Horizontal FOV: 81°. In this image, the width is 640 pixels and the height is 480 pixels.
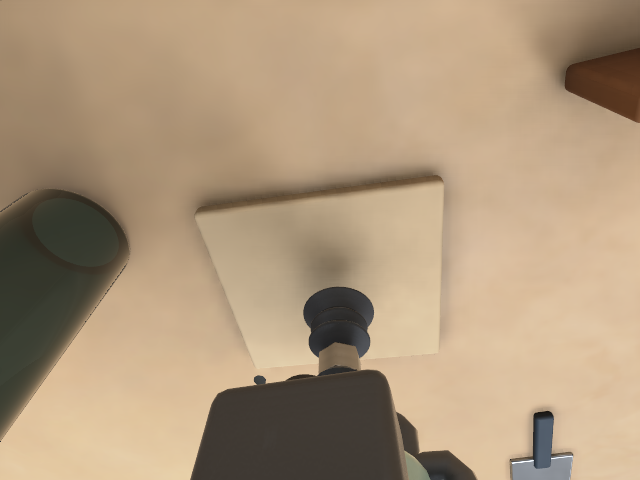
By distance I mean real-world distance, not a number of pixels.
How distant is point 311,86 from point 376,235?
0.056 m

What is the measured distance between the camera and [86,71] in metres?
0.116

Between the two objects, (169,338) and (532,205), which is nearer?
(532,205)

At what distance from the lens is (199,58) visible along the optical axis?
0.113 metres

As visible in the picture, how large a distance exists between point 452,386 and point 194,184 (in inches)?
6.52

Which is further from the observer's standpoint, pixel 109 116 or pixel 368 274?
pixel 368 274

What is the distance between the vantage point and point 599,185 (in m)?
0.134

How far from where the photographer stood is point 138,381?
204 millimetres

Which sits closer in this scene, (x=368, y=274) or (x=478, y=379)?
(x=368, y=274)

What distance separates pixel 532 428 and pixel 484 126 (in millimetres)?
193

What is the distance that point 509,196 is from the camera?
137mm

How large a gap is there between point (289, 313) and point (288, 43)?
0.104m

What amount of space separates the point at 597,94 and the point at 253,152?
3.98 inches

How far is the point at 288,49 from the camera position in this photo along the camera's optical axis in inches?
4.37

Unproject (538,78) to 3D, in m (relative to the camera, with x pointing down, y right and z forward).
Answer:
(-0.049, 0.066, 0.114)

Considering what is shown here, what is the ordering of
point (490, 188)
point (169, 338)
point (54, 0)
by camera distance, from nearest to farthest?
point (54, 0)
point (490, 188)
point (169, 338)

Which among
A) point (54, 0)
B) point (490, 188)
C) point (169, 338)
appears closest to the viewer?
point (54, 0)

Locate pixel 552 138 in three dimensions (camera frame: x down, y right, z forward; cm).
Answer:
(-3.4, 7.7, 12.4)

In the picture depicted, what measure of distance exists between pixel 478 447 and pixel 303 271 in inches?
7.10

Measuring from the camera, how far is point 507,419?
21.8 cm

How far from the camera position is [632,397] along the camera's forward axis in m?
0.203

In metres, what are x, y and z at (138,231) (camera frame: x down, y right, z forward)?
(-0.003, -0.072, 0.149)

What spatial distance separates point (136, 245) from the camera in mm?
153
